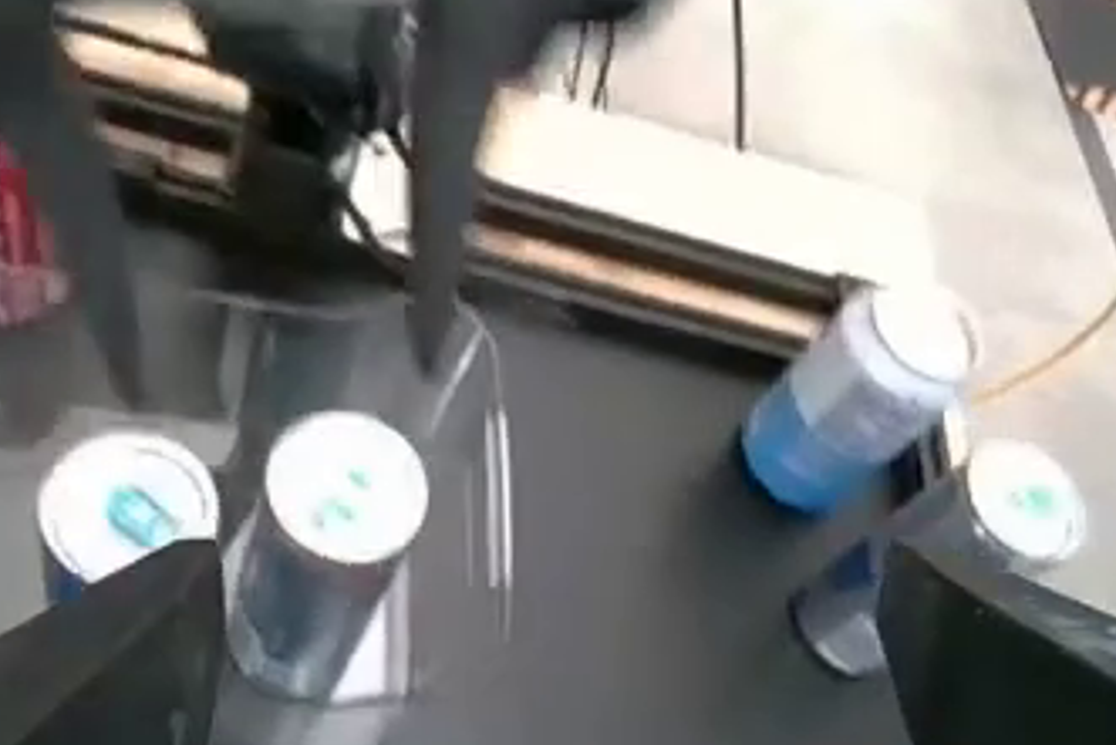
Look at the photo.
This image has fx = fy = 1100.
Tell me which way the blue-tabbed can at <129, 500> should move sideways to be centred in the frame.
Right.
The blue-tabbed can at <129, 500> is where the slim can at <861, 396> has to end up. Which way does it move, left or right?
Left.
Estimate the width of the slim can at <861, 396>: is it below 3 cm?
No.
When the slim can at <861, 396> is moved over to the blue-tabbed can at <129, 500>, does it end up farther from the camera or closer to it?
Closer.
